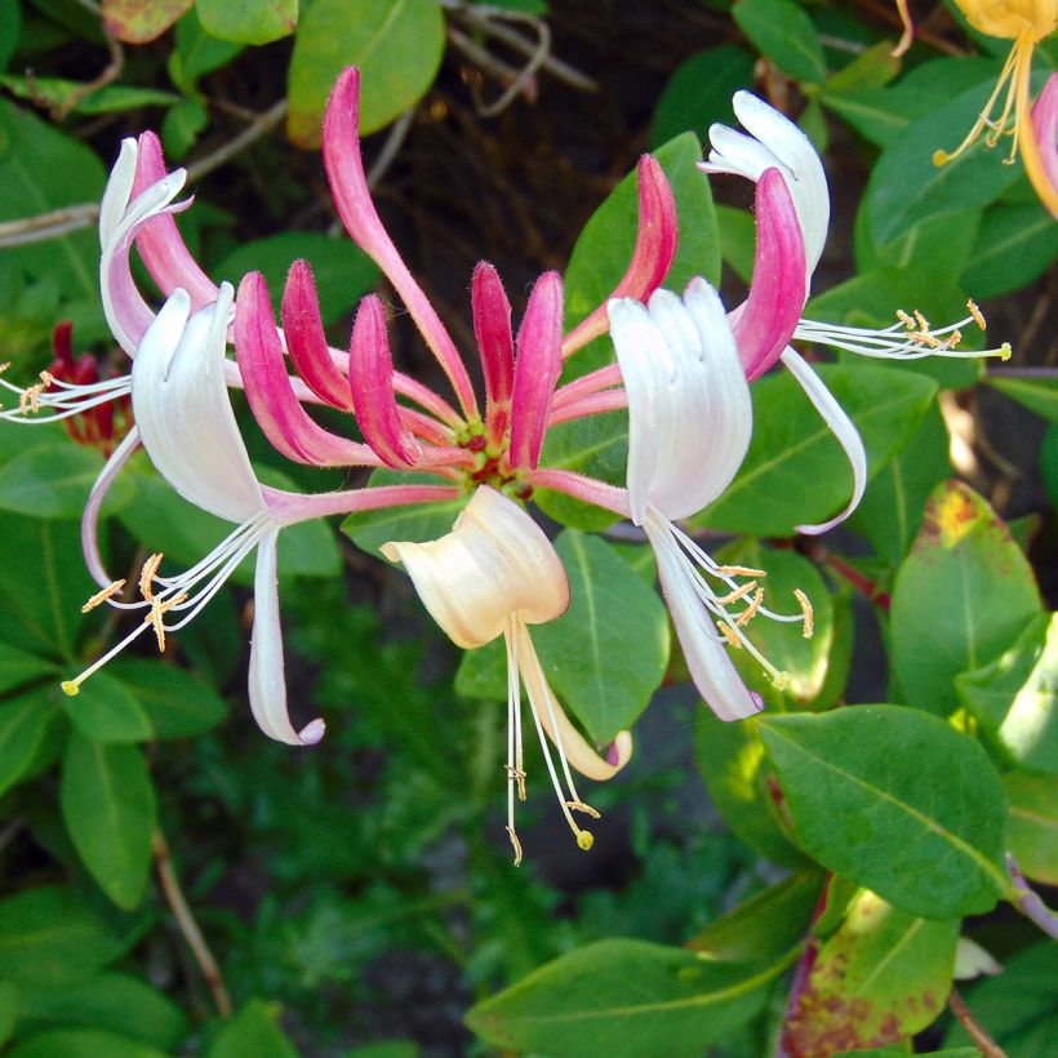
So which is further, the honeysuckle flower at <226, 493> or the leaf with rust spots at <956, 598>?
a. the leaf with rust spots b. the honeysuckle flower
a. the leaf with rust spots
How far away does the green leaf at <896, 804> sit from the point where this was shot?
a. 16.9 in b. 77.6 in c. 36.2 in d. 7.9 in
d. 7.9 in
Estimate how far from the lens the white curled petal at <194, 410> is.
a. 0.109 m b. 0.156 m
b. 0.156 m
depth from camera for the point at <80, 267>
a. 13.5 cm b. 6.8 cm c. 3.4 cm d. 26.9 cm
d. 26.9 cm
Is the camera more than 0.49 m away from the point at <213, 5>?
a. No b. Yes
a. No
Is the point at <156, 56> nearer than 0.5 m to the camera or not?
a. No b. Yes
b. Yes
